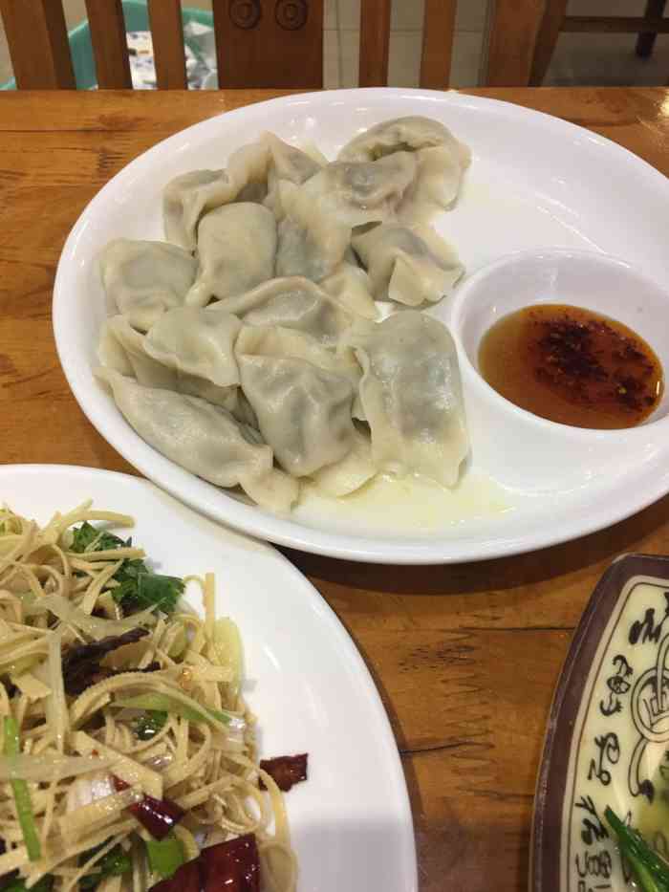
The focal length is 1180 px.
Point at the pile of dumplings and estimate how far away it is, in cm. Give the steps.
Location: (294, 317)
Edges: (180, 464), (446, 131)
Apparent size = √((446 - 180)² + (464 - 131)²) = 426 px
Actual size ≈ 16.8 cm
Distance from the camera = focal length × actual size / apparent size = 1180 × 16.8 / 426 = 46.5 cm
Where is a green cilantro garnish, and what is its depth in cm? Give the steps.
Location: (130, 574)
Edges: (75, 528), (173, 610)
Apparent size = √((173 - 75)² + (610 - 528)²) = 128 px
Actual size ≈ 4.2 cm
Distance from the camera = focal length × actual size / apparent size = 1180 × 4.2 / 128 = 38.7 cm
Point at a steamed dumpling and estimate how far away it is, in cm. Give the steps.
Location: (203, 440)
Edges: (97, 373), (296, 497)
Apparent size = √((296 - 97)² + (497 - 373)²) = 234 px
Actual size ≈ 8.4 cm
Distance from the camera = focal length × actual size / apparent size = 1180 × 8.4 / 234 = 42.4 cm
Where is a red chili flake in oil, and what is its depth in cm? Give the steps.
Location: (572, 367)
Edges: (481, 342), (662, 390)
Apparent size = √((662 - 481)² + (390 - 342)²) = 187 px
Actual size ≈ 7.7 cm
Distance from the camera = focal length × actual size / apparent size = 1180 × 7.7 / 187 = 48.6 cm
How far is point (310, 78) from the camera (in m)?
0.638
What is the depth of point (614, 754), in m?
0.349
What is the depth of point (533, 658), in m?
0.395
